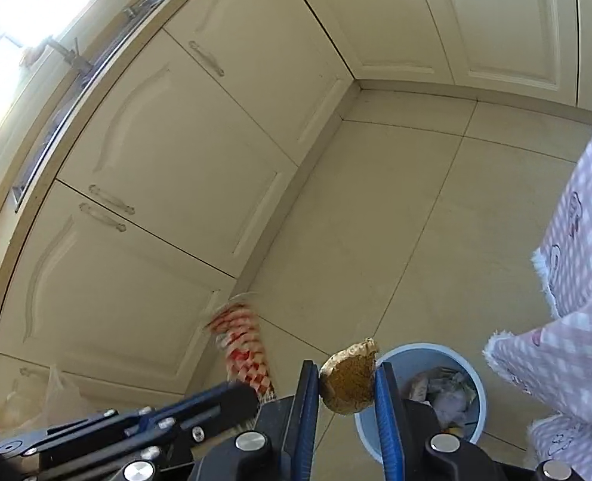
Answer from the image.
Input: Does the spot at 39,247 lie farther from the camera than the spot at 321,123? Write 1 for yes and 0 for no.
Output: 0
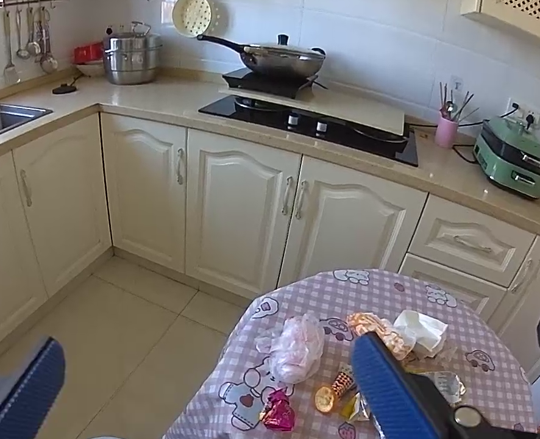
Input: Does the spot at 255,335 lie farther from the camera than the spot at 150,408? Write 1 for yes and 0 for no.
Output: 0
